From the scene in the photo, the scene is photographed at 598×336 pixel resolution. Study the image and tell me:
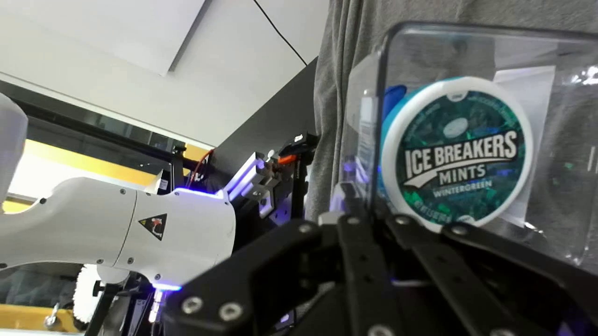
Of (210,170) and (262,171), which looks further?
(210,170)

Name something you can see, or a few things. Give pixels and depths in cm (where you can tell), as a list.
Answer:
- round teal-and-white mint tin [460,156]: 15.4 cm
- square clear container [567,140]

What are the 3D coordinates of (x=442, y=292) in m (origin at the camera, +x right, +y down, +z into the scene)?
(0.035, 0.030, 0.084)

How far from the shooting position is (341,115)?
0.44 m

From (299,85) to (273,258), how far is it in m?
0.53

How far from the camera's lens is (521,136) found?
15.5 cm

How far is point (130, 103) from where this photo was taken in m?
1.28

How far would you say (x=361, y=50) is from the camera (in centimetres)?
46.0

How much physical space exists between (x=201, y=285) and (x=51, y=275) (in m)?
3.28

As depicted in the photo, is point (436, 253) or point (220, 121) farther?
point (220, 121)

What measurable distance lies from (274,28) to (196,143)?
25.95 inches

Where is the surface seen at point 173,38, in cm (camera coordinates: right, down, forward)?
(-39.2, -40.8, 106.5)

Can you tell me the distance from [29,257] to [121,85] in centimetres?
93.4

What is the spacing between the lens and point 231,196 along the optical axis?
1.815ft

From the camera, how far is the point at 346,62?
47.0 centimetres

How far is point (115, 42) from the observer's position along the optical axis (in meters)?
1.06

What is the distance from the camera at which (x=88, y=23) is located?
39.46 inches

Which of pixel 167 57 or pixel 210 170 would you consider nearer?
pixel 210 170
